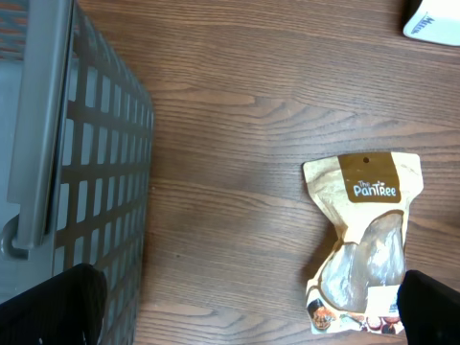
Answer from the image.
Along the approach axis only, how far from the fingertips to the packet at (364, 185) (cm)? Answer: It's 26.0 centimetres.
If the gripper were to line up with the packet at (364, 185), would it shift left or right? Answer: I'm going with right.
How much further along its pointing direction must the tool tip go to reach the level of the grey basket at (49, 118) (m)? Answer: 0.071 metres or so.
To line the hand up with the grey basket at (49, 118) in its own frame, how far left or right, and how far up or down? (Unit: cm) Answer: It's 9.3 centimetres to the left and 3.2 centimetres up in the gripper's frame.
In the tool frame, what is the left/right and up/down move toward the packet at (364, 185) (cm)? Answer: The sideways and vertical offset from the gripper's axis to the packet at (364, 185) is 13.8 centimetres to the right and 10.5 centimetres down.
